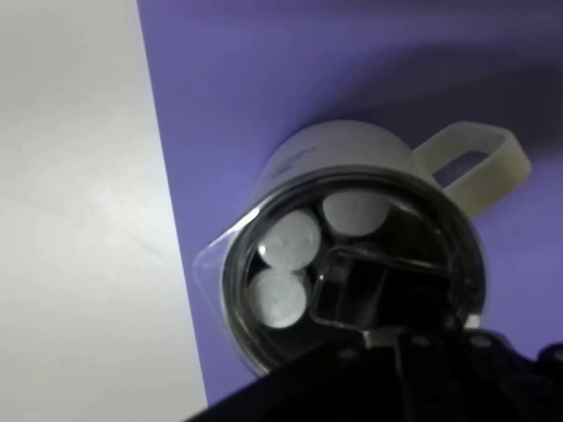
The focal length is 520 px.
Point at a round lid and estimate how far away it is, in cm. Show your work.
Pixel: (290, 242)
Opposite edges: (272, 267), (312, 217)
Size in pixels = √((312 - 272)² + (267 - 217)²) = 64 px
Physical size ≈ 2.2 cm
Depth = focal length × physical size / size in pixels = 520 × 2.2 / 64 = 17.9 cm
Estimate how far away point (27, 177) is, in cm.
25.4
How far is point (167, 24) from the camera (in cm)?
22.7
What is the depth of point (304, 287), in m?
0.18
